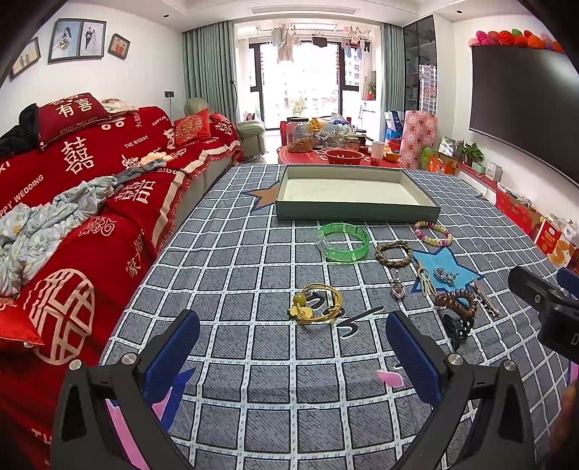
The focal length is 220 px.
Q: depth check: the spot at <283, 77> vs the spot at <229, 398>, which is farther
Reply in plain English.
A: For the spot at <283, 77> versus the spot at <229, 398>, the deeper object is the spot at <283, 77>.
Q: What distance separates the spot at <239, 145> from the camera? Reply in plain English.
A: The spot at <239, 145> has a depth from the camera of 7.4 feet.
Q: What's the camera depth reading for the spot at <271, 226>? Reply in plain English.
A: The spot at <271, 226> sits 1.2 feet from the camera.
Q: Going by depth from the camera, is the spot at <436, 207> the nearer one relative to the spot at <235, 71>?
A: yes
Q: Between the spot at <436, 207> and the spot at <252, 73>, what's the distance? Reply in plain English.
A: The direct distance between the spot at <436, 207> and the spot at <252, 73> works out to 16.2 feet.
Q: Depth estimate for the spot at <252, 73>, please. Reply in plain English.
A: The distance from the camera to the spot at <252, 73> is 11.7 feet.
